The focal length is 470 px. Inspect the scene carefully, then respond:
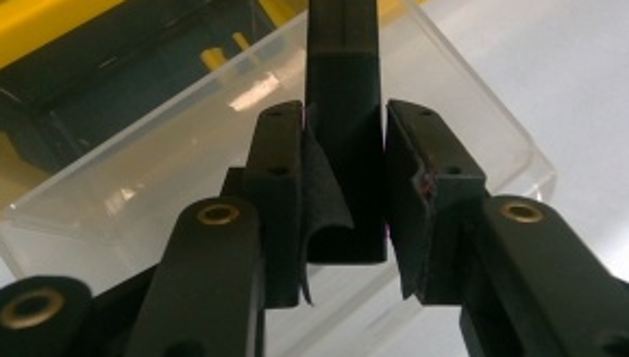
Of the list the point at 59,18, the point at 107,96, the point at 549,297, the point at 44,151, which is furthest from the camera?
the point at 107,96

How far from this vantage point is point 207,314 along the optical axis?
0.188 ft

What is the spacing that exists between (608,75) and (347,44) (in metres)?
0.202

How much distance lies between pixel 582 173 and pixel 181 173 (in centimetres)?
19.0

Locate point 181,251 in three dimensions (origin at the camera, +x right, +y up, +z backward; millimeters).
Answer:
(-19, -10, -68)

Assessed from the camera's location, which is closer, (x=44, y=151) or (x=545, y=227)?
(x=545, y=227)

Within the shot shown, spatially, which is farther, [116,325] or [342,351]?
[342,351]

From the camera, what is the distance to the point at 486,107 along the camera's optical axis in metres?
0.231

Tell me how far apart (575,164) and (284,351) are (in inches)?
6.42

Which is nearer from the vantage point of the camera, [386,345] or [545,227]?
[545,227]

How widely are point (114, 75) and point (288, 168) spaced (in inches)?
6.91

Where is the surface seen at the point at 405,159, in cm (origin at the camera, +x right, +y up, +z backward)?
(1.8, 0.4, -9.2)

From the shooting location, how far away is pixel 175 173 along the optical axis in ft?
0.699

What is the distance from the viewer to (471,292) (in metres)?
0.082

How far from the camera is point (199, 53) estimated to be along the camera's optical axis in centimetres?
22.8

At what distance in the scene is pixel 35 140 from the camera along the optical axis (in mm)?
199

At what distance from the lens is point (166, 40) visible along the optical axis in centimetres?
22.9

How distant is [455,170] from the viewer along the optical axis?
3.24 inches

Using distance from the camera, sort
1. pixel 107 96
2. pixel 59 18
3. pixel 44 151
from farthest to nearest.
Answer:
pixel 107 96 → pixel 44 151 → pixel 59 18

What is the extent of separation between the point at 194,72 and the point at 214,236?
0.170 meters

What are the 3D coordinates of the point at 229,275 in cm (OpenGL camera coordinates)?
(-1.1, -1.3, -6.4)

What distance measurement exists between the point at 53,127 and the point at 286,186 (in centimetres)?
17.9

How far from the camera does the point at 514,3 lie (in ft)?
0.810
